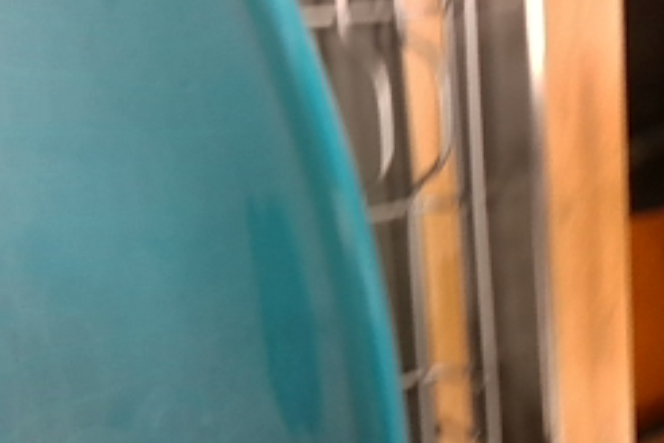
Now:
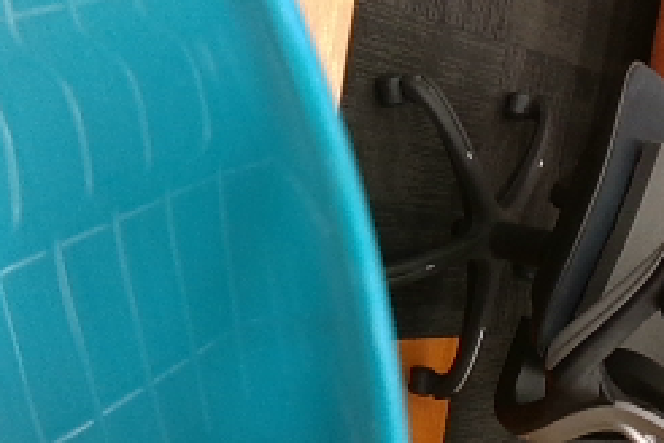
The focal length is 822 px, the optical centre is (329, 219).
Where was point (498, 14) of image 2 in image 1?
out of view
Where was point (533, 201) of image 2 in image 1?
out of view
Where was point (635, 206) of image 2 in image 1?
out of view
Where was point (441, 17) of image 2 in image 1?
out of view
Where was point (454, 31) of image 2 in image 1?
out of view
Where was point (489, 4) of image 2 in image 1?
out of view
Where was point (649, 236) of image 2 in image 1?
out of view
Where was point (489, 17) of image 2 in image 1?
out of view
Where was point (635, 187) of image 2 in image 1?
out of view
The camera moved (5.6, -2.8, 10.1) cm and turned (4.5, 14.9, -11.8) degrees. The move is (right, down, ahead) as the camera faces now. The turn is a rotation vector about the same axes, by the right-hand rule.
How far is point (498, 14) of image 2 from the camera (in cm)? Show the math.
Match in image 1: out of view, so can't triangulate
Depth by eye ≈ 160.4 cm
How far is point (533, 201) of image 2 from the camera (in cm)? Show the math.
Match in image 1: out of view, so can't triangulate
Depth by eye ≈ 170.6 cm
